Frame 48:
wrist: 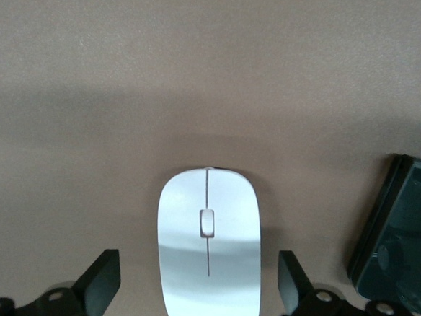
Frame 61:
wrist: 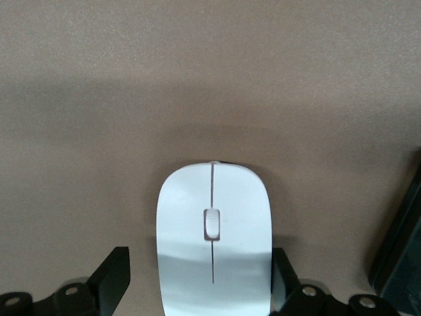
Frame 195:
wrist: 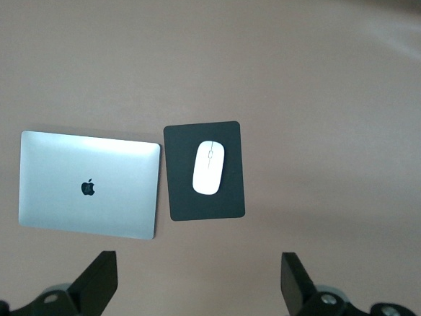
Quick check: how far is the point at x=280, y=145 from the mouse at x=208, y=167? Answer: A string stretched from the point at x=280, y=145 to the mouse at x=208, y=167 would measure 16.1 centimeters.
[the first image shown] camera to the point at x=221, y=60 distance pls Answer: The point at x=221, y=60 is at a depth of 14.8 centimeters.
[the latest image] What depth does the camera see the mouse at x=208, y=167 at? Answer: Measured from the camera, the mouse at x=208, y=167 is 58.9 centimeters away.
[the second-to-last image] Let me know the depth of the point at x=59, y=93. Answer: The camera sees the point at x=59, y=93 at a depth of 14.6 centimeters.
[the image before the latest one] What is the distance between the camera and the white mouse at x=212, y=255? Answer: The estimated depth of the white mouse at x=212, y=255 from the camera is 13.3 centimeters.
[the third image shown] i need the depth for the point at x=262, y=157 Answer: The distance between the camera and the point at x=262, y=157 comes out to 59.9 centimeters.
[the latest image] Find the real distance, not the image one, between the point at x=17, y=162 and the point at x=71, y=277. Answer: The point at x=71, y=277 lies at a distance from the point at x=17, y=162 of about 28.2 centimeters.
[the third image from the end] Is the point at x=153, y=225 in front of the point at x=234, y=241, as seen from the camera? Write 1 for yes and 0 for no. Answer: 0
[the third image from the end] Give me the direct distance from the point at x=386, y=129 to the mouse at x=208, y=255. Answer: distance from the point at x=386, y=129 to the mouse at x=208, y=255 is roughly 11.7 centimeters
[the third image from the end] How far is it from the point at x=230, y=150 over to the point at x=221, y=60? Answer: Between the point at x=230, y=150 and the point at x=221, y=60, the distance is 4.9 centimeters.
